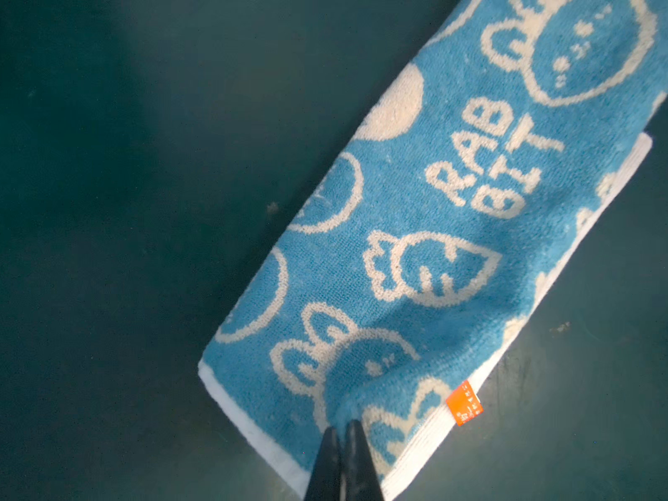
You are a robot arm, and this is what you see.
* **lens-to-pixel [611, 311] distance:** 169 mm
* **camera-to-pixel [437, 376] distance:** 108 mm
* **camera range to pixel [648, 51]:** 143 mm
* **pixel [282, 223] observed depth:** 165 mm
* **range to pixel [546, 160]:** 138 mm
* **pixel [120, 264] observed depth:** 159 mm
